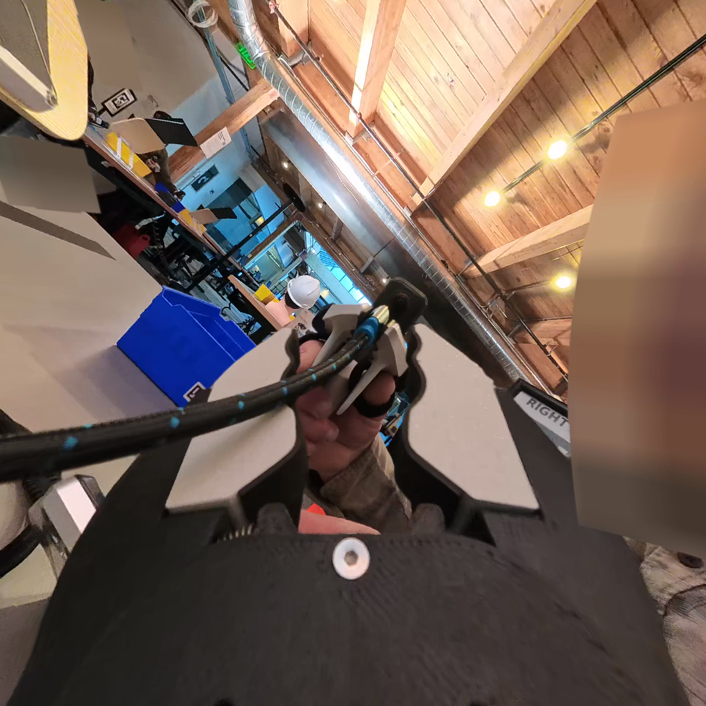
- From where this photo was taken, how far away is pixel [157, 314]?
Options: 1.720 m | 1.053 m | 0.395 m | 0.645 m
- 0.395 m
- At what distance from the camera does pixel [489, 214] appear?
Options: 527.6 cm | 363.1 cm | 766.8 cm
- 363.1 cm
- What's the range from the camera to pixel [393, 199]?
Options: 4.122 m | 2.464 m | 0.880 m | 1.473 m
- 4.122 m
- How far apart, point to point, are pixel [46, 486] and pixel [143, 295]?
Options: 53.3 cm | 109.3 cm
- 53.3 cm
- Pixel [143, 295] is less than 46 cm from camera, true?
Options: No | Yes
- No
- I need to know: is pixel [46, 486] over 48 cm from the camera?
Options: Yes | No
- No
